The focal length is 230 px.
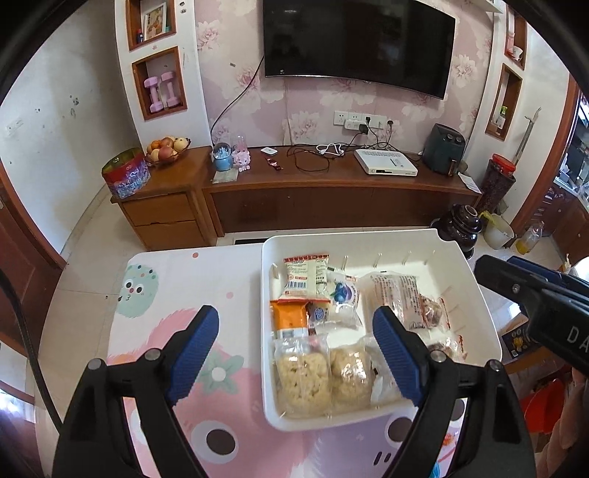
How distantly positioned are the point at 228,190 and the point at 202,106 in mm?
508

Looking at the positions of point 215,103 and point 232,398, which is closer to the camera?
point 232,398

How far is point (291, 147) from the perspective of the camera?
1.294 metres

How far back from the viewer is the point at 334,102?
1.094 meters

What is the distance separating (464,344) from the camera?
0.264m

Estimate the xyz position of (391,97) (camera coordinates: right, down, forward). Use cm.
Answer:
(59.5, -92.1, 104.5)

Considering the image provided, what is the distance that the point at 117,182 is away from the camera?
0.772 m

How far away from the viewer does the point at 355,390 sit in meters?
0.234

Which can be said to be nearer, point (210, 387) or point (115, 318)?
point (210, 387)

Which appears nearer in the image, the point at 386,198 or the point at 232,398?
the point at 232,398

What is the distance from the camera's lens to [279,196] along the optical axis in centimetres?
114.2

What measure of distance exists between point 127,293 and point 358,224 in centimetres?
126.7

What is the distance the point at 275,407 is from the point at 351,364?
11.4cm

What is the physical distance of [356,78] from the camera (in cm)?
93.1

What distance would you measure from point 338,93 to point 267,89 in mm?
404

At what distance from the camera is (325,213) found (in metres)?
1.266

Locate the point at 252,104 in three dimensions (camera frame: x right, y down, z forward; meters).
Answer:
(-0.231, -0.827, 1.082)

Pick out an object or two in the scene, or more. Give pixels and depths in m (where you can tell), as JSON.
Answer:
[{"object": "black flat-screen television", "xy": [359, 48]}, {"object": "white set-top box", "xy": [386, 167], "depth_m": 1.099}, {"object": "red round tin", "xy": [126, 178], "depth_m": 0.789}, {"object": "dark green air fryer", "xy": [444, 152], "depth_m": 1.075}, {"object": "long brown wooden cabinet", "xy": [331, 191], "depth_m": 1.134}]
